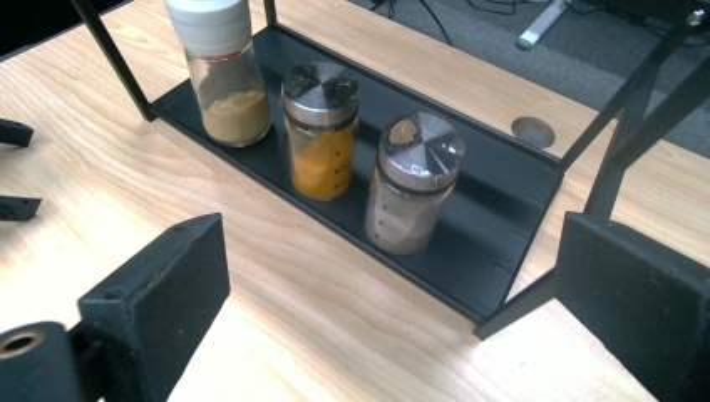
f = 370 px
If the arm slides the white-lidded jar at (210, 20) to the right in the image, does that move it toward or away from the steel-lidded shaker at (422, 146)?
Answer: Toward
Suppose the picture is spun 180°: on which side of the steel-lidded shaker does the white-lidded jar at (210, 20) land, right or left?
Answer: Right
Cropping in from just one edge, from which edge, bottom or top, would the white-lidded jar at (210, 20) survive longer than the steel-lidded shaker?
Answer: Bottom
